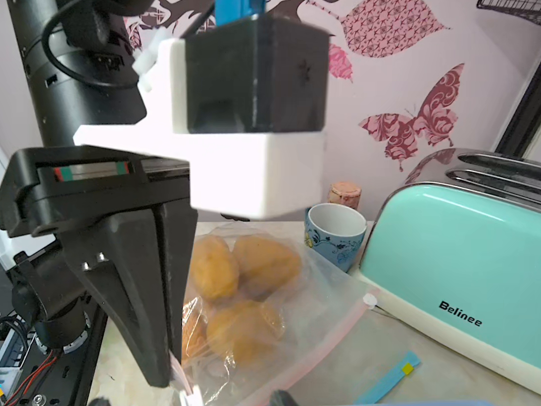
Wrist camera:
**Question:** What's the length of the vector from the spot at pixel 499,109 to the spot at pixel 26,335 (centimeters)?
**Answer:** 85.6 cm

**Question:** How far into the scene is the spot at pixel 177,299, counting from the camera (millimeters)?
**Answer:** 148 mm

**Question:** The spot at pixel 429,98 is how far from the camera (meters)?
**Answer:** 0.682 m

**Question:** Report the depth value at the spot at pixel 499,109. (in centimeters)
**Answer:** 71.7 cm

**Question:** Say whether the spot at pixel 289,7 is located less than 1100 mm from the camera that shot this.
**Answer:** yes

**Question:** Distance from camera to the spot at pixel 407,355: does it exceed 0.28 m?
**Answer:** yes

